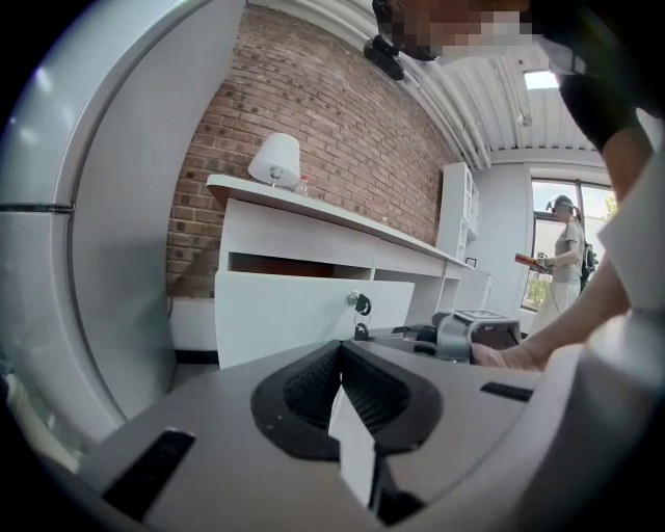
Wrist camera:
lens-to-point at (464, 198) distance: 4.2 ft.
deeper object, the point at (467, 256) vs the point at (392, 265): The point at (467, 256).
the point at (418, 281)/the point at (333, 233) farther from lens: The point at (418, 281).
